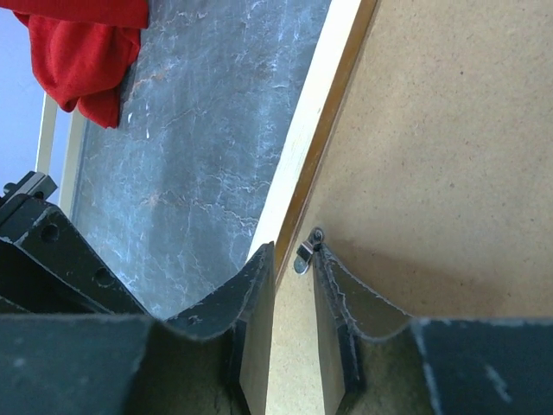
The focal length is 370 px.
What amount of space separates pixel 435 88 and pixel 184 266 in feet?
0.662

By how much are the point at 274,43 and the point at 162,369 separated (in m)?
0.190

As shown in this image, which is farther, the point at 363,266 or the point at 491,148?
the point at 363,266

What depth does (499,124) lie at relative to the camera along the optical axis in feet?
0.330

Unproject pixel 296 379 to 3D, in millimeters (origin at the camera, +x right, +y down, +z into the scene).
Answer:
(9, 76, 163)

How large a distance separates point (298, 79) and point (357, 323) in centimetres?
14.0

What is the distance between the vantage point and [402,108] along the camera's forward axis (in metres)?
0.125

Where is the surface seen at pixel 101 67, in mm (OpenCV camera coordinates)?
(-150, -121, 330)

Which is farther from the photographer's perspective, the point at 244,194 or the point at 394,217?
the point at 244,194

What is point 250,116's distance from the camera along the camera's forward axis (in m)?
0.212

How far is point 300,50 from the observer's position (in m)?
0.183

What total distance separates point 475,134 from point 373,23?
0.192 feet

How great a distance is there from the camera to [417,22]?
0.401ft

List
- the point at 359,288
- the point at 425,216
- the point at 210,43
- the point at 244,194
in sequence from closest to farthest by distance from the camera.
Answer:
the point at 359,288 → the point at 425,216 → the point at 244,194 → the point at 210,43

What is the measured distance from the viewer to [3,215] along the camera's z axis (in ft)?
0.499

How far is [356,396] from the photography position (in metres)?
0.059

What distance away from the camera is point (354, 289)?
9.4 cm

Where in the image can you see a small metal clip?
(307,251)
